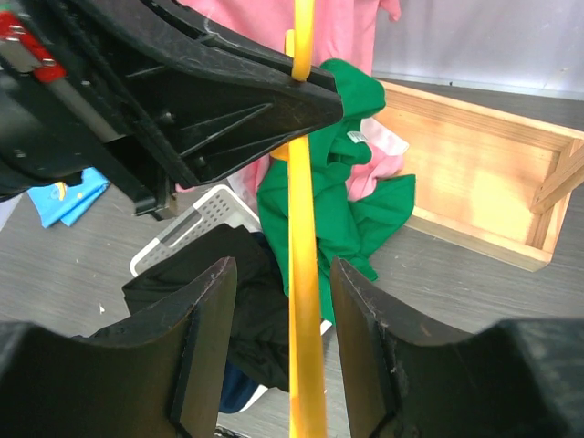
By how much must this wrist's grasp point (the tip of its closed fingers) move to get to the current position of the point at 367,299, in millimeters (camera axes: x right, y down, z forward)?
(24, 3, -53)

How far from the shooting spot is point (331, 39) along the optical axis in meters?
0.459

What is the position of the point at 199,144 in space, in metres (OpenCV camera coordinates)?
(-0.038, -0.034, 0.156)

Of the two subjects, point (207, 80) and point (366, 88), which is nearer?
point (207, 80)

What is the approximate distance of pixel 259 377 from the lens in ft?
1.545

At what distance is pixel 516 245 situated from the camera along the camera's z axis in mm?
518

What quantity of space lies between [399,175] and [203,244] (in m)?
0.361

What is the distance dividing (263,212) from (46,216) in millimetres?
496

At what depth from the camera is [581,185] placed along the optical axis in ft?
1.915

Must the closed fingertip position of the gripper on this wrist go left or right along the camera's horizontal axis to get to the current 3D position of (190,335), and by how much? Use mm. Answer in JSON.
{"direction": "left", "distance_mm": 20}

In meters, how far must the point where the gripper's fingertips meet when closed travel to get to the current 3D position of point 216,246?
0.373

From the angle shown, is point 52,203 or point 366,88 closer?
point 366,88

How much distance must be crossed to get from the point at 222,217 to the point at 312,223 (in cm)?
51.5

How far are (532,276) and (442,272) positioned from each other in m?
0.132

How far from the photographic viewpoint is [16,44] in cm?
9.6

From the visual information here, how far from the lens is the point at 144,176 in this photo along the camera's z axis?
0.505 ft

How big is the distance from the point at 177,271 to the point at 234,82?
0.403 metres

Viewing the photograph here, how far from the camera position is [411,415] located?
6.1cm

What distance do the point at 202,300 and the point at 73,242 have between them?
744 mm

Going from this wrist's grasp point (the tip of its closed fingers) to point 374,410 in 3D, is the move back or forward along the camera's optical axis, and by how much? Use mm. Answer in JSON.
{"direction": "back", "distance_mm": 74}

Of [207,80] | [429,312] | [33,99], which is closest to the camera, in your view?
[33,99]

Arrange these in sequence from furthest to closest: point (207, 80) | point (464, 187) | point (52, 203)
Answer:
point (52, 203) > point (464, 187) > point (207, 80)

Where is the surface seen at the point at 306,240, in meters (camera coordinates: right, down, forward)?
(0.008, 0.007, 0.153)

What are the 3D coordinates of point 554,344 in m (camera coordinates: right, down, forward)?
(0.025, 0.011, 0.033)

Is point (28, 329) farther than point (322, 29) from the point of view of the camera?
No

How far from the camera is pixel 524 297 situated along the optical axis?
53.6 centimetres

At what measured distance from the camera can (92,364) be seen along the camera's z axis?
46 mm
